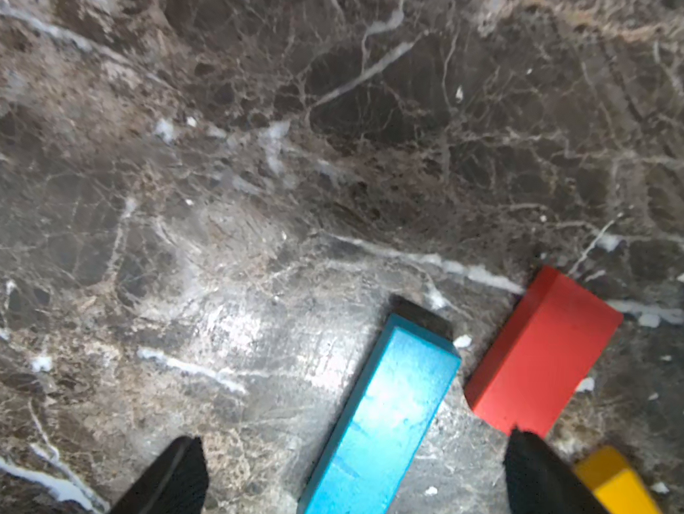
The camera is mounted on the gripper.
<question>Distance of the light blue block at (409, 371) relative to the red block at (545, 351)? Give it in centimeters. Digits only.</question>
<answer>5.2</answer>
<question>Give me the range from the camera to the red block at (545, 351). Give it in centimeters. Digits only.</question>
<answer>16.6</answer>
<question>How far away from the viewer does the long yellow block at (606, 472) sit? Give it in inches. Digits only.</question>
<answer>7.1</answer>
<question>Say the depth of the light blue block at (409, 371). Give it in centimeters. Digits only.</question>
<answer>16.8</answer>
